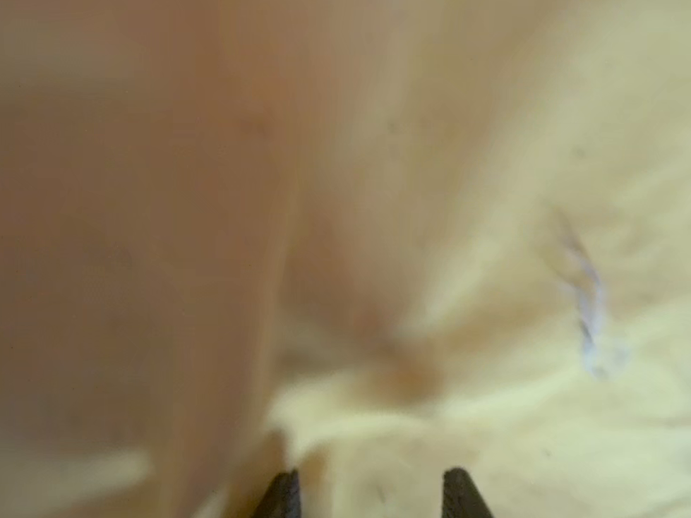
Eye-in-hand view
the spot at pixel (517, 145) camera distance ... 8.7 centimeters.
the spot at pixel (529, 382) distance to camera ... 11.1 centimeters.
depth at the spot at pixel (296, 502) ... 9.4 centimeters.
